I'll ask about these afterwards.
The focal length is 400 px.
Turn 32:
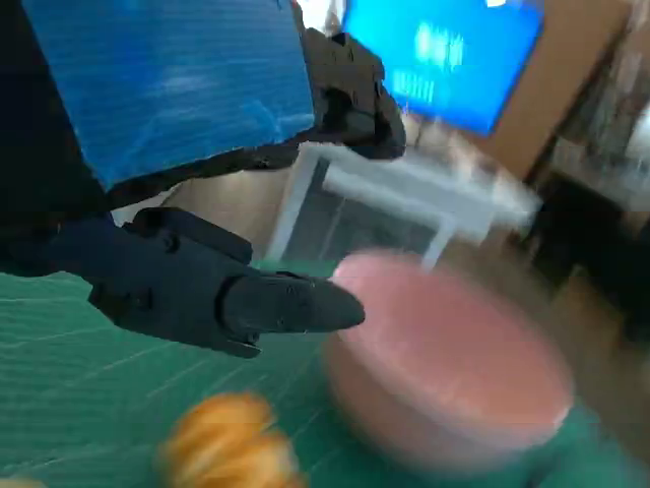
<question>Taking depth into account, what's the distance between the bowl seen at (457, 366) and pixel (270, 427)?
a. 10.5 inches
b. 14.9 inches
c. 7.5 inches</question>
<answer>c.</answer>
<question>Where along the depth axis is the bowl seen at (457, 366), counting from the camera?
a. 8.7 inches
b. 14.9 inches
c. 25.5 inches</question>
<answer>b.</answer>
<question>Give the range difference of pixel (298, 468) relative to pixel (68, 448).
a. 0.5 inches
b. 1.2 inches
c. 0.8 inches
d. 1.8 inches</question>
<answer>d.</answer>
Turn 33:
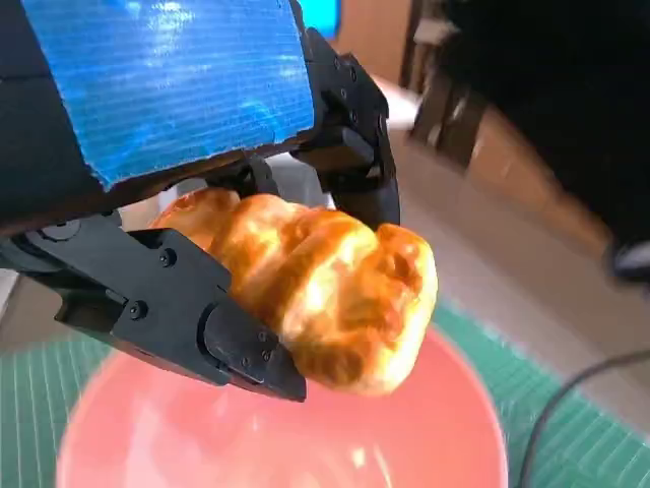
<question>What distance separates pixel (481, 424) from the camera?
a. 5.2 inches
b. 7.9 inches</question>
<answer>b.</answer>
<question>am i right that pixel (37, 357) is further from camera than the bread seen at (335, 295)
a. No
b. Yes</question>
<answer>b.</answer>
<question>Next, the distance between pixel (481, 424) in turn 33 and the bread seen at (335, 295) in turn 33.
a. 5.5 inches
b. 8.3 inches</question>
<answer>a.</answer>
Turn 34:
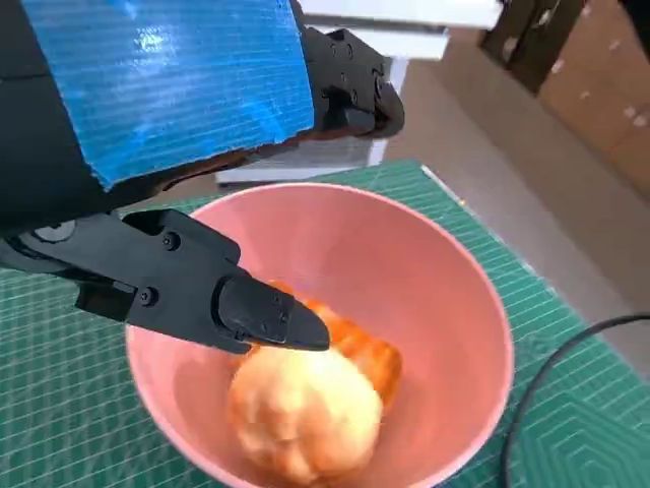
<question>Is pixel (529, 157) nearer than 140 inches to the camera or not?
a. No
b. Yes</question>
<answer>b.</answer>
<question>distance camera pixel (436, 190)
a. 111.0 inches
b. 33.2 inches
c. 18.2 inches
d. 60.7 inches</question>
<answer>c.</answer>
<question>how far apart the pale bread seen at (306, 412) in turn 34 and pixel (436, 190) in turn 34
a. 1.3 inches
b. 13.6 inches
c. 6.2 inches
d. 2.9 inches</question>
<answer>b.</answer>
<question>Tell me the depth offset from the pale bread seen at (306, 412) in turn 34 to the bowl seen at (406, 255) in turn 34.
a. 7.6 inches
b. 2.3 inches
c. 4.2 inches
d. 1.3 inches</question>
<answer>c.</answer>
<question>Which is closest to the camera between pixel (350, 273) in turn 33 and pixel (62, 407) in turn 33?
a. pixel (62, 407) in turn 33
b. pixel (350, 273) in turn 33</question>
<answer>b.</answer>
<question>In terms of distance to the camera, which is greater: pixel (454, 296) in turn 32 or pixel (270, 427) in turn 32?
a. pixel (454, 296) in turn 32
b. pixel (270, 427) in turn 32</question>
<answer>a.</answer>
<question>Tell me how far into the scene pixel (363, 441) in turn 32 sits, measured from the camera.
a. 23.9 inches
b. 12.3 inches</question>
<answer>b.</answer>
